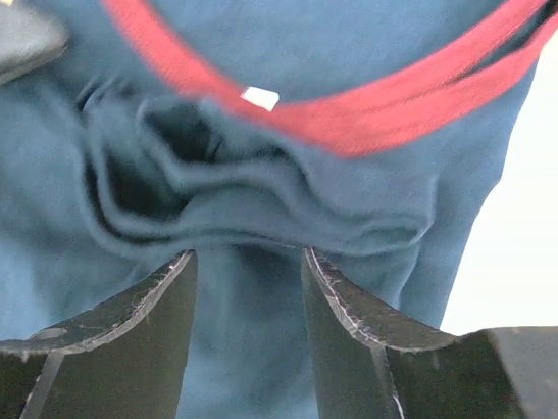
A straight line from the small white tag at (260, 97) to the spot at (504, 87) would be 4 inches long.
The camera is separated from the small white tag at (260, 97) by 7 inches.
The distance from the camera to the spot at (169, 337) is 4 inches.
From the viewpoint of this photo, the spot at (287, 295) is 7 inches away.
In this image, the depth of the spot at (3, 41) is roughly 5 inches.
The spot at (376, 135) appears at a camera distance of 7 inches.
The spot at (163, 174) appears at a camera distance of 7 inches.
